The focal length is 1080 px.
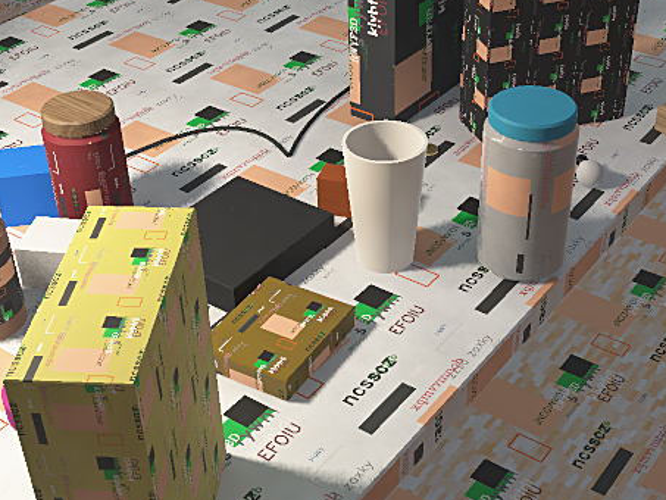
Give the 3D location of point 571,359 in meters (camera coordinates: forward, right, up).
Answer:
(1.933, 0.427, -0.196)

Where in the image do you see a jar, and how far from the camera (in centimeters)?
(527, 181), 83.6 centimeters

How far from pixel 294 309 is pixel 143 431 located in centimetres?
32.7

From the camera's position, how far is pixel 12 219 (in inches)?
38.75

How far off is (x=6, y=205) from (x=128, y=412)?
1.666 ft

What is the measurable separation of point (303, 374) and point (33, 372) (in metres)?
0.309

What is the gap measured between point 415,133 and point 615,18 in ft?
0.961

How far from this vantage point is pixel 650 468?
67.58 inches

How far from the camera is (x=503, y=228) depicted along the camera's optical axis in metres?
0.868

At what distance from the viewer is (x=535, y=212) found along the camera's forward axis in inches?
33.52

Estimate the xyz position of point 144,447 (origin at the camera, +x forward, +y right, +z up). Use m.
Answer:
(0.534, -0.092, -0.097)

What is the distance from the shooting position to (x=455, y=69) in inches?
46.19

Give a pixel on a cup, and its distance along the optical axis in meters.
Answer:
[384, 191], 0.857 meters

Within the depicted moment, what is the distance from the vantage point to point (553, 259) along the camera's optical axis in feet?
2.909

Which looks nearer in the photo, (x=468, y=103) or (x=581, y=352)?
(x=468, y=103)

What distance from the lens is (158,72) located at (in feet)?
4.055

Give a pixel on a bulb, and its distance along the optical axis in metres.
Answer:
(588, 171), 0.996 metres

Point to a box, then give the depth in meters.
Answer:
(280, 337), 0.819 meters

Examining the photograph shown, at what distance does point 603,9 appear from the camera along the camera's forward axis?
103.6cm
